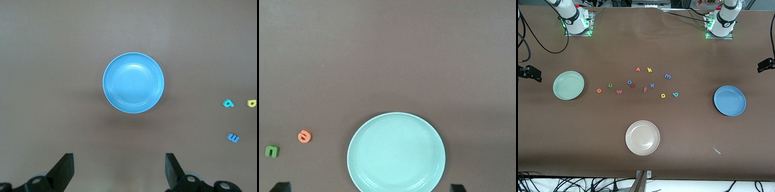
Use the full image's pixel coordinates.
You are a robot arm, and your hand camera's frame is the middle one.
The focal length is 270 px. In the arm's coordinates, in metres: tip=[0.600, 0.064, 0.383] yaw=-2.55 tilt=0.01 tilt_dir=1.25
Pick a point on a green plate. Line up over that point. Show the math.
Green plate: pixel (396, 158)
Where the gripper would land: (385, 98)
Gap right in the image ≈ 0.021 m
Gap up in the image ≈ -0.128 m
Image right, in the arm's axes = (cos(yaw), sin(yaw)) = (cos(-2.55), sin(-2.55)) = (-0.830, -0.558)
Image up, in the arm's axes = (-sin(yaw), cos(yaw)) = (0.558, -0.830)
Move = gap right · image right + gap up · image up = 0.021 · (-0.830, -0.558) + (-0.128) · (0.558, -0.830) = (-0.089, 0.095) m
New position = tip + move = (0.600, 0.064) + (-0.089, 0.095) = (0.511, 0.159) m
Length of the move = √((-0.089)² + 0.095²) = 0.130 m
Lined up before moving (within 0.02 m)? 0.130 ≥ 0.02, so no
